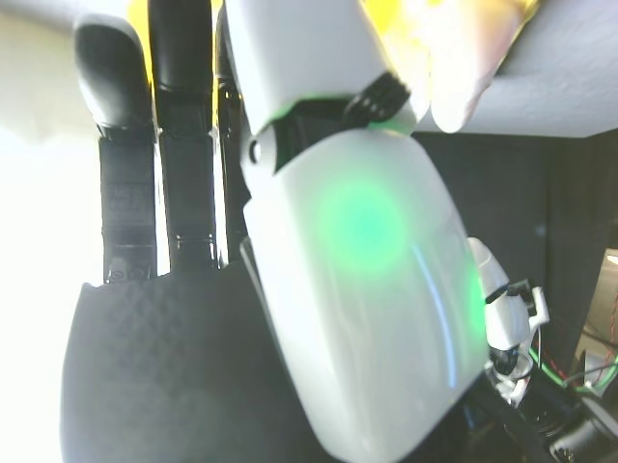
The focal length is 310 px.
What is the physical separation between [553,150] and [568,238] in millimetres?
238

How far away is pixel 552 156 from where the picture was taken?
0.711 meters

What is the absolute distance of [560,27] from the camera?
193 millimetres

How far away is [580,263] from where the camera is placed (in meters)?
0.792

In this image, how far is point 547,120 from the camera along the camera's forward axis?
1.446ft

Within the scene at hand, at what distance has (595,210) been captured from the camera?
74.3 cm

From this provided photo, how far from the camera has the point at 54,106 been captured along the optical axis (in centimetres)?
27.1

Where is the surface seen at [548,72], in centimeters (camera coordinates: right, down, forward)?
(21.7, -15.4, 26.9)

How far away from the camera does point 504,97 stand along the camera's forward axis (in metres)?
0.356

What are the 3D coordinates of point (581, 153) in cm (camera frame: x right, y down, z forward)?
(64.6, -20.8, 70.3)

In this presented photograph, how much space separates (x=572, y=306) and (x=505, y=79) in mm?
843

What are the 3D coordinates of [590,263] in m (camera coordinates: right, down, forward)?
(0.750, 0.064, 0.791)

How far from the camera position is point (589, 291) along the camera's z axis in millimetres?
819

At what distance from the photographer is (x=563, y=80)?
0.281 meters
